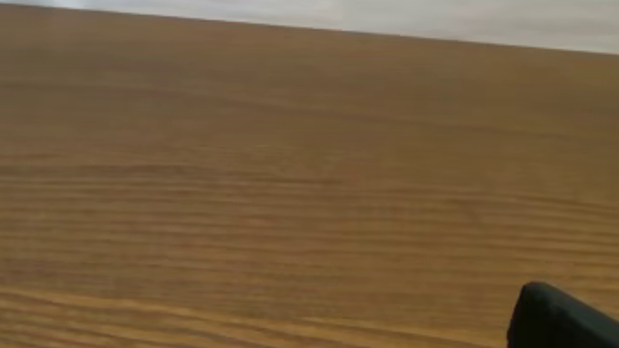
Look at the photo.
Work out how far the point at [337, 106] is from the camera's viewpoint. 503 mm
the depth at the point at [379, 84]? 543 mm
What is the distance between the camera and the point at [431, 251]? 375 mm
please estimate depth for the point at [368, 111] 501 mm
When you look at this photo, can you tell me which of the two, the point at [592, 249] or the point at [75, 46], is positioned farther away from the camera that took it? the point at [75, 46]
The point at [44, 193] — depth? 365 mm
